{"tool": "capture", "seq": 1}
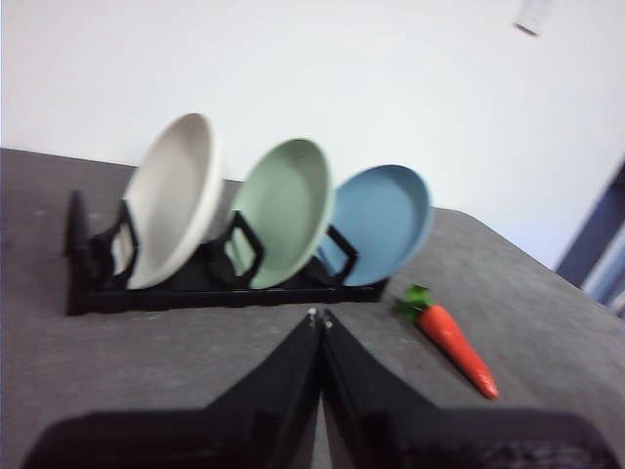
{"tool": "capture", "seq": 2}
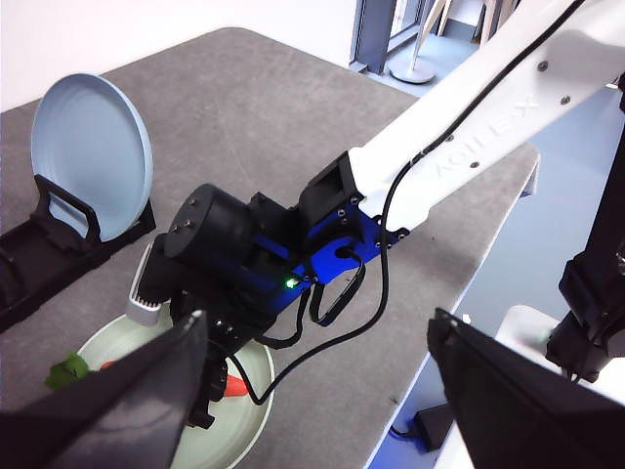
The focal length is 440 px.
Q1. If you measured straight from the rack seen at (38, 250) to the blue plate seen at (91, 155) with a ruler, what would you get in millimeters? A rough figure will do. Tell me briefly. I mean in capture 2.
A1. Estimated: 133 mm.

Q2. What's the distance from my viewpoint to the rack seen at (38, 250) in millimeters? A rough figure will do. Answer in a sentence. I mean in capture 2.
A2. That's 547 mm.

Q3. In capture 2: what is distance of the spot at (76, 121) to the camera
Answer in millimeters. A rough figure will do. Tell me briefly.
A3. Somewhere near 558 mm.

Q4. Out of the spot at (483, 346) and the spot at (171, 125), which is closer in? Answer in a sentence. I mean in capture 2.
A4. It looks like the spot at (483, 346) is nearer.

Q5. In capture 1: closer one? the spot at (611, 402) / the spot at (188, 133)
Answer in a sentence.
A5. It's the spot at (188, 133).

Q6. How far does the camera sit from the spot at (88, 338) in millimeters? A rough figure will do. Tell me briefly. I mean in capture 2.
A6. Depth: 480 mm.

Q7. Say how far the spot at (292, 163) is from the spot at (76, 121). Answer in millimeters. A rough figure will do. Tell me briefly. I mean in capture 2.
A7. Somewhere around 310 mm.

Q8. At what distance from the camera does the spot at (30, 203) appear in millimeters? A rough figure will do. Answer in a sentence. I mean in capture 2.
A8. I'd estimate 615 mm.

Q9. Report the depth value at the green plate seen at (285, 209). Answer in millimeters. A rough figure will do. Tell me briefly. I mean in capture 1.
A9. 582 mm from the camera.

